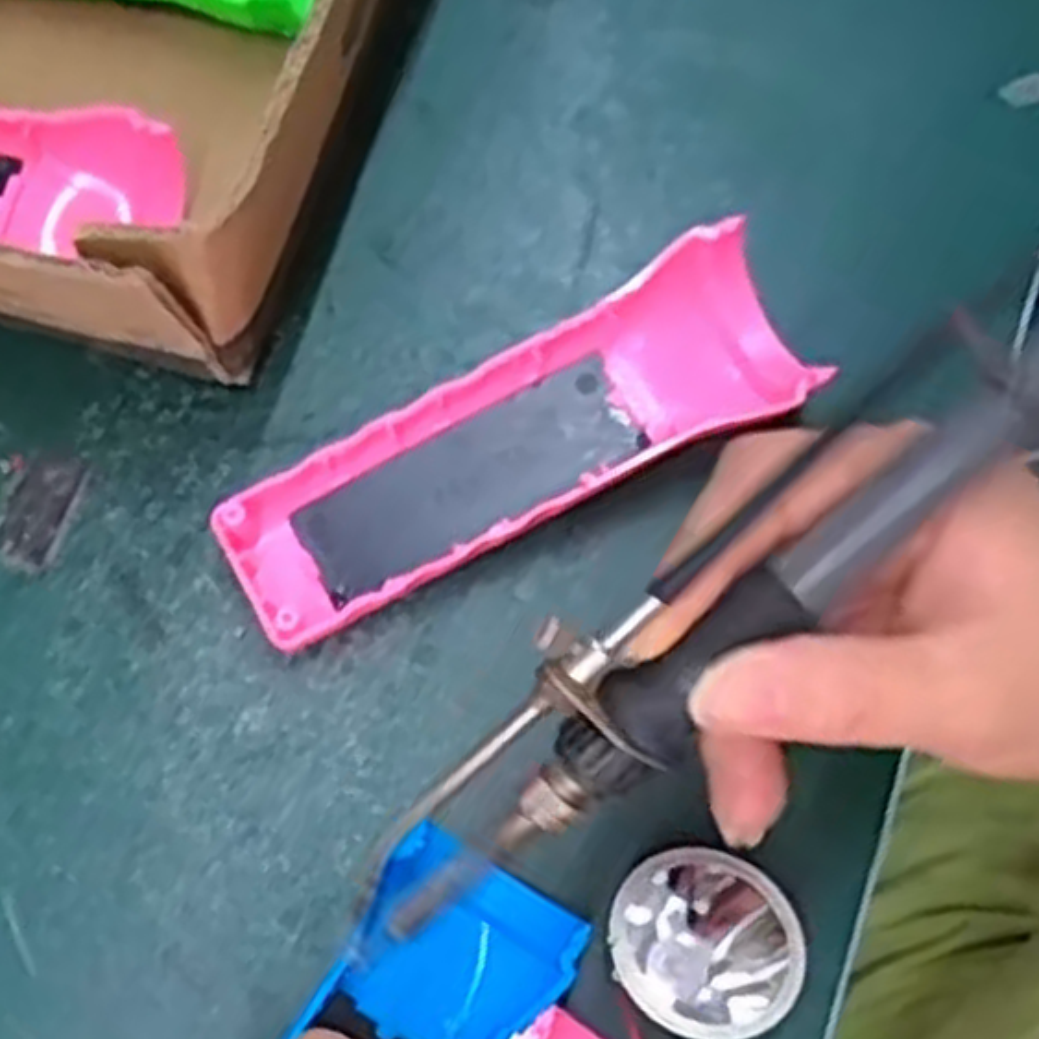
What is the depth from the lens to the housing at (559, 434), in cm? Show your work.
Edges: (250, 607), (765, 307)
Real size across the line of sight ~ 15.4 cm
Apparent size = sqrt((765 - 250)**2 + (607 - 307)**2) = 596 px
Focal length ~ 1380 px
Distance from the camera = focal length * real size / apparent size = 1380 * 15.4 / 596 = 35.7 cm
